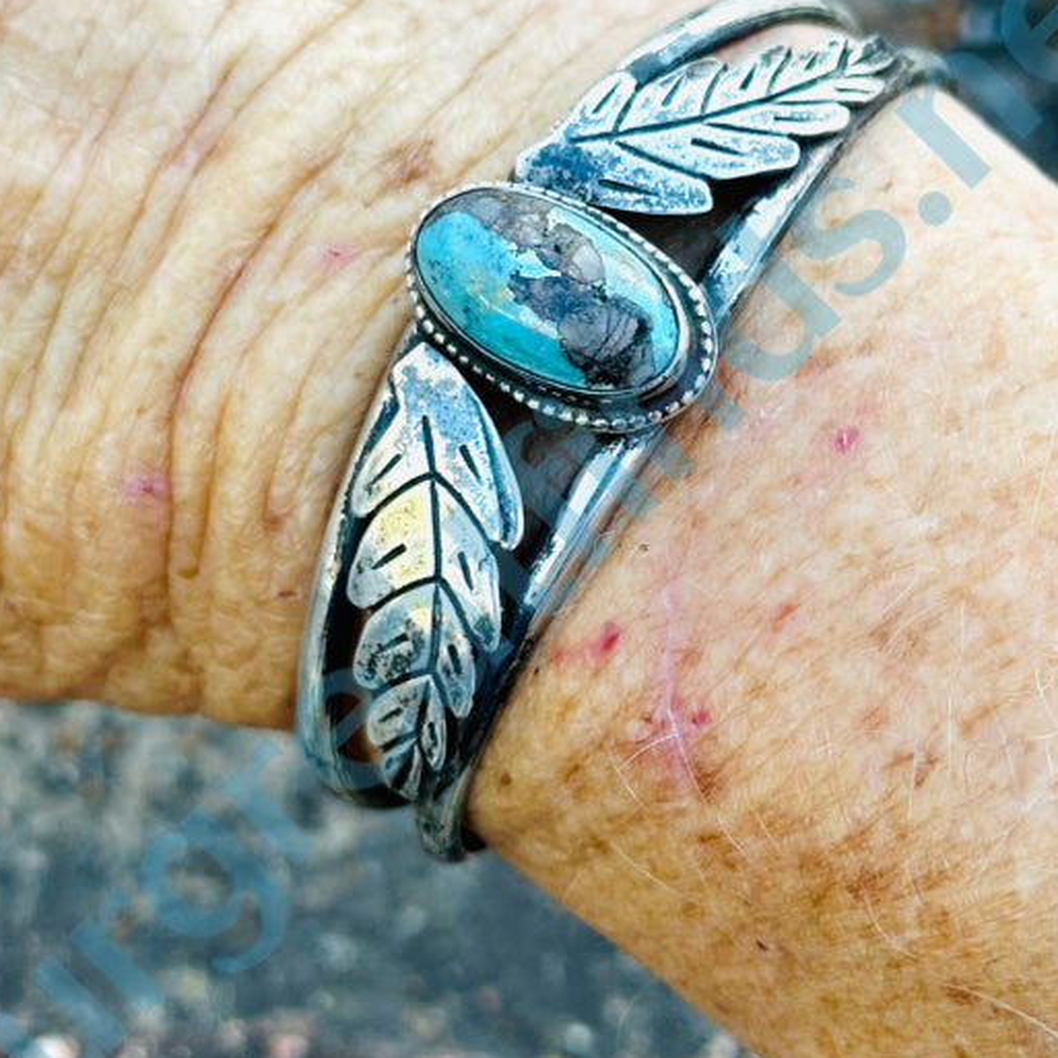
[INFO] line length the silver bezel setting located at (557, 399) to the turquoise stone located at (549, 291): 0.7 centimeters
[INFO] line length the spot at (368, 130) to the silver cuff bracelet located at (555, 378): 2.7 centimeters
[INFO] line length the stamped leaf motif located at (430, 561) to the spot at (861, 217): 3.7 centimeters
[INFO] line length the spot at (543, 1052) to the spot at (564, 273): 8.2 centimeters
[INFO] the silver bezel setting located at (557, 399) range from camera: 16.2 centimeters
